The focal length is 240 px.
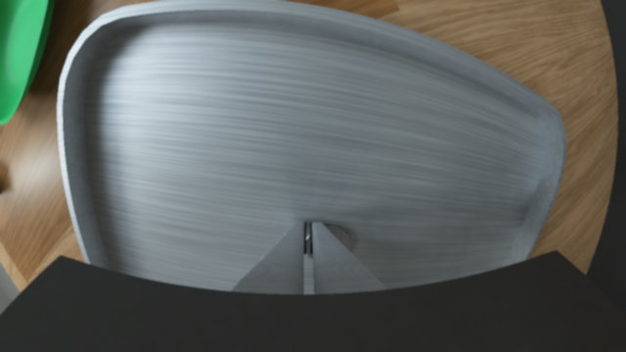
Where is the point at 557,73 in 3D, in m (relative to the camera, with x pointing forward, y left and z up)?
(0.100, -0.176, 0.074)

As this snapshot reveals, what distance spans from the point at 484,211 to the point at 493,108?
0.063 metres

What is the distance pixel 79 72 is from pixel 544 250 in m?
0.373

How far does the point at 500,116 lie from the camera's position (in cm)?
10.4

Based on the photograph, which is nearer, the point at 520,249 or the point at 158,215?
the point at 158,215

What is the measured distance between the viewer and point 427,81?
0.096 m

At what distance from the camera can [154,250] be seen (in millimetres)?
113

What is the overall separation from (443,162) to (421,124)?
2.4cm

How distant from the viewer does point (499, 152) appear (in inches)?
4.36

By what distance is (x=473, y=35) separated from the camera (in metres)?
0.092

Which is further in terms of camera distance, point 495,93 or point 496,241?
point 496,241

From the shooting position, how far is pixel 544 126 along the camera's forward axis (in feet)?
0.348

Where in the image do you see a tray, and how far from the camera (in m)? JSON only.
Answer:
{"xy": [296, 142], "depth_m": 0.101}

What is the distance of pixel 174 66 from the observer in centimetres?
8.6

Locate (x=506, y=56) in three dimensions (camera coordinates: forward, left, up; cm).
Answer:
(9.6, -11.1, 6.9)

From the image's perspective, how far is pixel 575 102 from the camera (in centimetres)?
10.8

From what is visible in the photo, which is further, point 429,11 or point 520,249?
point 520,249

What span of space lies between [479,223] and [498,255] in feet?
0.156
